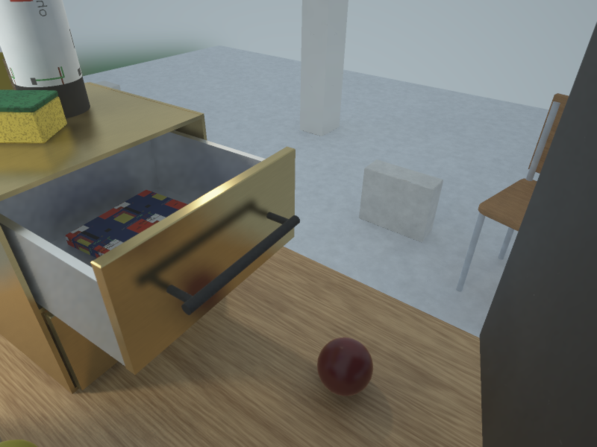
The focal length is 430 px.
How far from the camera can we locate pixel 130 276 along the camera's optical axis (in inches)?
13.00

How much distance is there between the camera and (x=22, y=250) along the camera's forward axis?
1.282 ft

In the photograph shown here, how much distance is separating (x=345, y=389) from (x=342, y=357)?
3.5 cm

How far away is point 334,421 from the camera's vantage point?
48.6 cm

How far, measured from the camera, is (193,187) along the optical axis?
598 millimetres

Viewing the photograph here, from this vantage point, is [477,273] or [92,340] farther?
[477,273]

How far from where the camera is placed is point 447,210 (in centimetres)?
258.2

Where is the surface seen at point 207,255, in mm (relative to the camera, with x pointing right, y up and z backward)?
(-87, -31, -403)

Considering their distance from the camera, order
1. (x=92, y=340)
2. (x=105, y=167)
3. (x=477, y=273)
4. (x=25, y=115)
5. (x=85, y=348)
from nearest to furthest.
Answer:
(x=92, y=340) → (x=25, y=115) → (x=85, y=348) → (x=105, y=167) → (x=477, y=273)

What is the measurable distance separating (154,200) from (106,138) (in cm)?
13.0

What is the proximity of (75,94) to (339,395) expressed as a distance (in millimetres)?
482

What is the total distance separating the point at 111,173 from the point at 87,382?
26.3 cm

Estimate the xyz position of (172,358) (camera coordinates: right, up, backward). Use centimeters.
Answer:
(-16.5, -17.6, -55.4)

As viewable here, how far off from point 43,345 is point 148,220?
182 mm

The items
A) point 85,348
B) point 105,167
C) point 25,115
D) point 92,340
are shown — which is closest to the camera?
point 92,340

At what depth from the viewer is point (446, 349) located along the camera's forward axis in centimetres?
57.3

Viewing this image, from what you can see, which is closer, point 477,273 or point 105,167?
point 105,167

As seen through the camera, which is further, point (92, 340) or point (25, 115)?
point (25, 115)

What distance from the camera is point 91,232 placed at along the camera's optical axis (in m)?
0.522

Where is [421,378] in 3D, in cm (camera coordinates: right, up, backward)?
(15.4, -19.5, -53.5)

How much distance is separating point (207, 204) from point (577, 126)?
295 millimetres

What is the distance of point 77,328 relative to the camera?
409mm

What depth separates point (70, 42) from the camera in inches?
19.81
